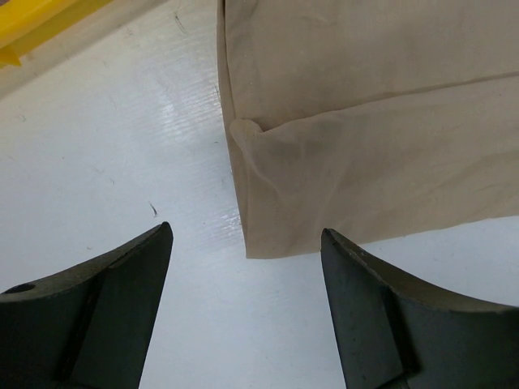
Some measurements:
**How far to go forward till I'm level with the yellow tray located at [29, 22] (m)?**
0.101

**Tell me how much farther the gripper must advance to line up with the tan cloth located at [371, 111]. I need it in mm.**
116

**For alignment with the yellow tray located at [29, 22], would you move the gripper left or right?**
left

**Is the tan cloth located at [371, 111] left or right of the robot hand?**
right

